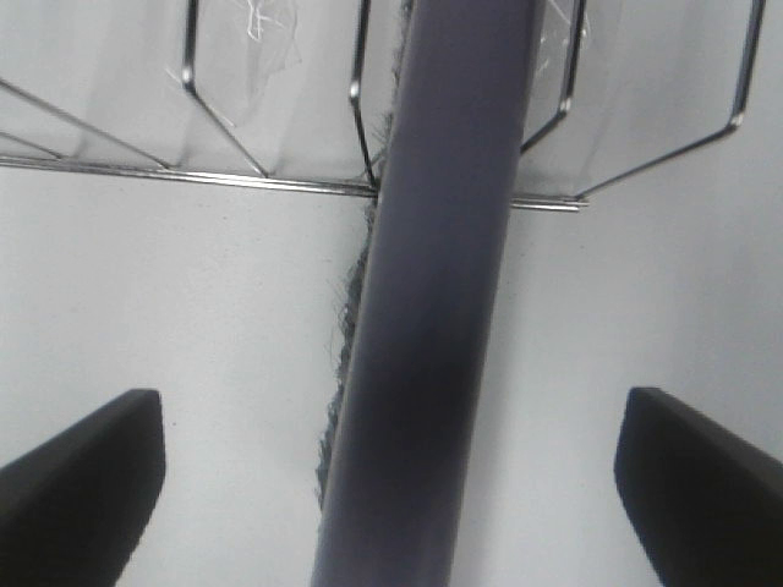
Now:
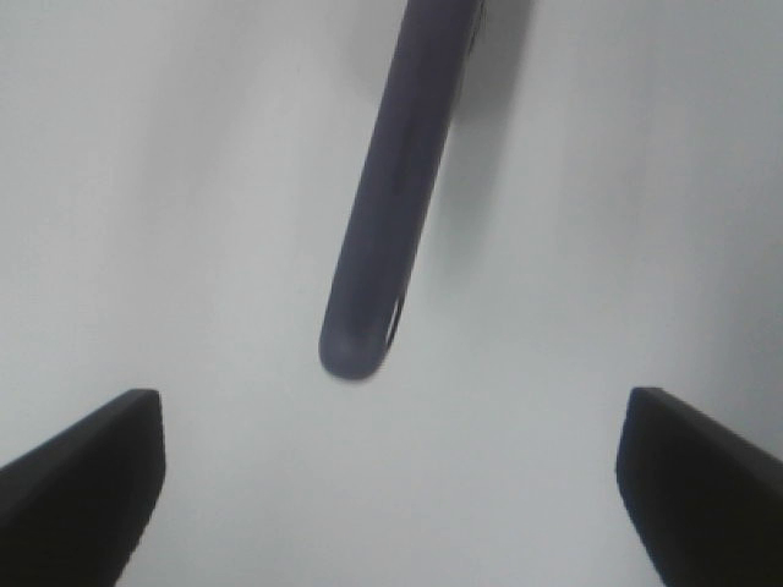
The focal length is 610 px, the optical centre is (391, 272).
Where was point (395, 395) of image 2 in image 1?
out of view
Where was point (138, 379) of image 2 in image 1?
out of view
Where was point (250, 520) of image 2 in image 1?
out of view
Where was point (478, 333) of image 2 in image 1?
out of view
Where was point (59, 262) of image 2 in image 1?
out of view
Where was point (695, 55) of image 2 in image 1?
[759, 394]
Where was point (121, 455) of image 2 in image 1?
on the gripper
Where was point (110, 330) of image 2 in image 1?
out of view
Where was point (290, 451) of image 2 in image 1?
out of view
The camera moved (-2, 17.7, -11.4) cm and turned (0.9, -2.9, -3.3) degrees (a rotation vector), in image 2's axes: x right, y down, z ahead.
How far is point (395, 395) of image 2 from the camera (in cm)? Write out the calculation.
Same point in image 1: out of view, so can't triangulate
Depth by eye ≈ 35.6 cm
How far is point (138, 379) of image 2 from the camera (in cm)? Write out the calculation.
Same point in image 1: out of view, so can't triangulate
Depth by eye ≈ 36.3 cm
